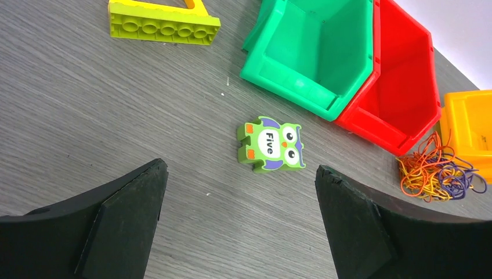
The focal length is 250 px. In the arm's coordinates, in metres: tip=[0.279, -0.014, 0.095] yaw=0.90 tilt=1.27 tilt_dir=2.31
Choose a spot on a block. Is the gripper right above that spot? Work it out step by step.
Block: pixel (147, 21)
Where the gripper would land: (197, 191)
Error right in the picture: about -0.063 m
Error up in the picture: about 0.136 m
Picture right, in the arm's axes = (cos(yaw), sin(yaw)) = (cos(0.90), sin(0.90)) = (0.622, 0.783)
Picture up, in the arm's axes = (-sin(yaw), cos(yaw)) = (-0.783, 0.622)
Move = error right * picture right + error up * picture up = -0.063 * (0.622, 0.783) + 0.136 * (-0.783, 0.622) = (-0.146, 0.035) m
Goal = tip + move = (0.279, -0.014) + (-0.146, 0.035) = (0.133, 0.021) m
Distance to move = sqrt((-0.146)^2 + 0.035^2) = 0.150 m
Lined up (within 0.02 m)? 0.150 >= 0.02, so no
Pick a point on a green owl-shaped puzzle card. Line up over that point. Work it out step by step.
Green owl-shaped puzzle card: pixel (270, 149)
Where the gripper would land: (197, 191)
Error right in the picture: about 0.064 m
Error up in the picture: about 0.042 m
Picture right, in the arm's axes = (cos(yaw), sin(yaw)) = (cos(0.90), sin(0.90)) = (0.622, 0.783)
Picture up, in the arm's axes = (-sin(yaw), cos(yaw)) = (-0.783, 0.622)
Move = error right * picture right + error up * picture up = 0.064 * (0.622, 0.783) + 0.042 * (-0.783, 0.622) = (0.007, 0.076) m
Goal = tip + move = (0.279, -0.014) + (0.007, 0.076) = (0.286, 0.062) m
Distance to move = sqrt(0.007^2 + 0.076^2) = 0.076 m
Already lined up (within 0.02 m)? 0.076 >= 0.02, so no
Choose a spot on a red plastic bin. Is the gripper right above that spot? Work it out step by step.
Red plastic bin: pixel (391, 113)
Where the gripper would land: (197, 191)
Error right in the picture: about 0.264 m
Error up in the picture: about 0.123 m
Picture right, in the arm's axes = (cos(yaw), sin(yaw)) = (cos(0.90), sin(0.90)) = (0.622, 0.783)
Picture up, in the arm's axes = (-sin(yaw), cos(yaw)) = (-0.783, 0.622)
Move = error right * picture right + error up * picture up = 0.264 * (0.622, 0.783) + 0.123 * (-0.783, 0.622) = (0.068, 0.283) m
Goal = tip + move = (0.279, -0.014) + (0.068, 0.283) = (0.347, 0.269) m
Distance to move = sqrt(0.068^2 + 0.283^2) = 0.291 m
Lined up (within 0.02 m)? 0.291 >= 0.02, so no
